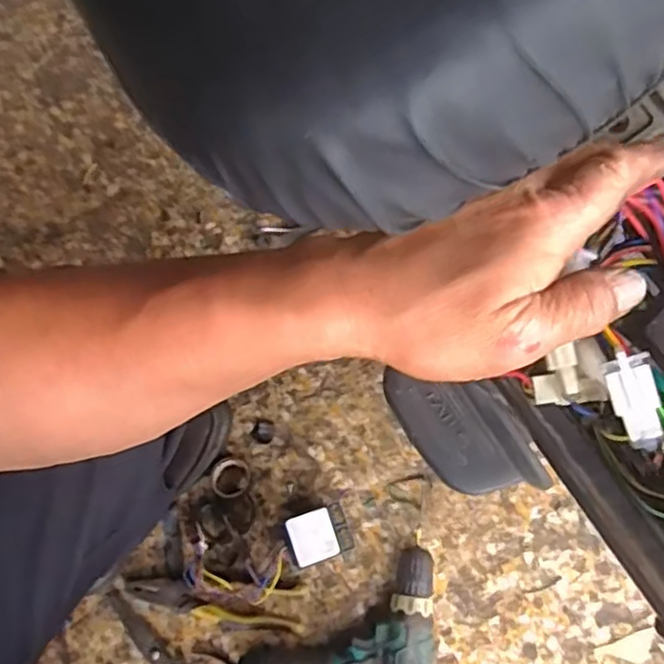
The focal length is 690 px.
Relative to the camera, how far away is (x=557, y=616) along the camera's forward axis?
74.4cm

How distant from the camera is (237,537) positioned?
76.5cm

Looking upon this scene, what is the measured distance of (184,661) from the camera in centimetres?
73.9

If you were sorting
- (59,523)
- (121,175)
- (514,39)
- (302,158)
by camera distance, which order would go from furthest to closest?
(121,175) → (59,523) → (302,158) → (514,39)

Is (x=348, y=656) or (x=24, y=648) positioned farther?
(x=348, y=656)

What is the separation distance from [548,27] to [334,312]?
12.6cm

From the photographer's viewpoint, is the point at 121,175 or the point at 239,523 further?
the point at 121,175

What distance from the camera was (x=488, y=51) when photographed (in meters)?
0.182

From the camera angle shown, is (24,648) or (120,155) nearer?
(24,648)

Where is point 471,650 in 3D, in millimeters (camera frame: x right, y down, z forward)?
(148, 338, 736)

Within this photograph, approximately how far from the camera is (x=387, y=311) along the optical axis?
0.858 feet

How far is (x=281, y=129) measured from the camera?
19.7 centimetres

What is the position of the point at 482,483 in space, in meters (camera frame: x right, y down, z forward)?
(0.138, 0.139, 0.636)

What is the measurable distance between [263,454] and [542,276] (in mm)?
582

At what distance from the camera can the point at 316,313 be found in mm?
270

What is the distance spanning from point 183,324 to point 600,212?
0.549ft

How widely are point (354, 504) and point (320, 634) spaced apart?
0.459 ft

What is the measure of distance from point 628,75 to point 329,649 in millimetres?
656

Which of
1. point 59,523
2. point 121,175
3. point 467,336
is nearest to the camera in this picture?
point 467,336

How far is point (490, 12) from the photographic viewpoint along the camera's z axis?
17.8 cm

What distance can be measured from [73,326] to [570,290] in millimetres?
202

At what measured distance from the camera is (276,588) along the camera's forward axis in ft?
2.427

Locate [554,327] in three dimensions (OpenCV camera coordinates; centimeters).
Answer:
(8.1, -0.1, 25.4)
